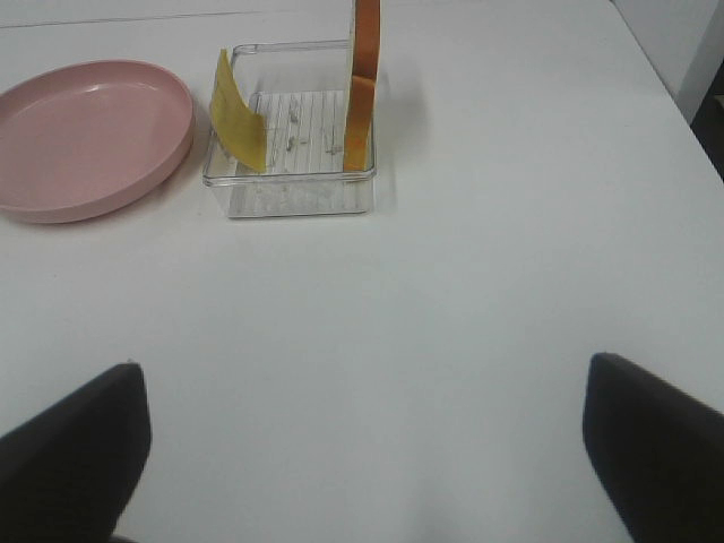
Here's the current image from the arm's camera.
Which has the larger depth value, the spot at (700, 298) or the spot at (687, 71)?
spot at (687, 71)
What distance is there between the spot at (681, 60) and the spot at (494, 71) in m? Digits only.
0.16
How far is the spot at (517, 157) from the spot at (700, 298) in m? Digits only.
0.18
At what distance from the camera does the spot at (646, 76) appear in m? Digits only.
0.55
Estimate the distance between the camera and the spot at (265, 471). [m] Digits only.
0.33
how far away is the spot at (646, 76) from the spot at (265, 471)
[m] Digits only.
0.49
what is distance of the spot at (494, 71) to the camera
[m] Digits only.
0.57
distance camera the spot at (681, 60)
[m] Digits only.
0.50
